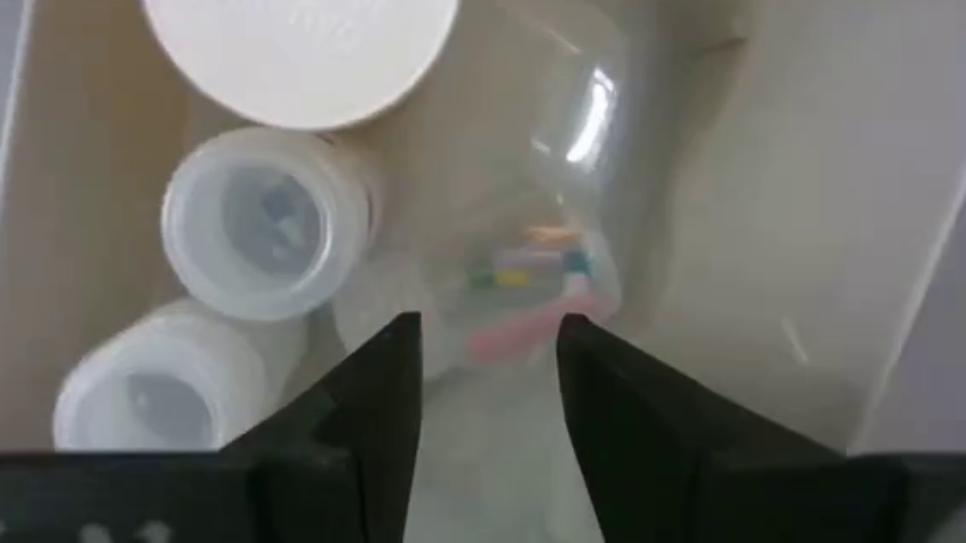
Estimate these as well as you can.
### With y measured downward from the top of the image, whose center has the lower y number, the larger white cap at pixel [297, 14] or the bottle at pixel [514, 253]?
the larger white cap

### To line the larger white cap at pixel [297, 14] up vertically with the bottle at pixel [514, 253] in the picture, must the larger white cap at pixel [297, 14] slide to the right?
yes

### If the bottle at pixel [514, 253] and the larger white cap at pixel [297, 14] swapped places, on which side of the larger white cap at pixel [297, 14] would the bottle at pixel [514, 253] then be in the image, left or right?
left

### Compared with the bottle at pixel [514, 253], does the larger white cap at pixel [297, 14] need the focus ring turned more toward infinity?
no

